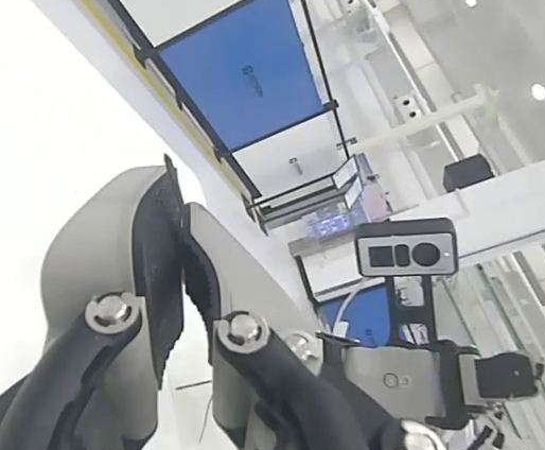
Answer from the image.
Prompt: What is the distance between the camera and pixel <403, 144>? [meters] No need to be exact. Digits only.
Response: 5.22

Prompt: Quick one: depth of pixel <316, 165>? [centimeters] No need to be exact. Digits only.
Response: 441

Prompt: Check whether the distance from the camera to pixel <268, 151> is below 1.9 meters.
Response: no

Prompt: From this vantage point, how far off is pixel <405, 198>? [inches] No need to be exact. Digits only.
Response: 200

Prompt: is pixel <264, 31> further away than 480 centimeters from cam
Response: no

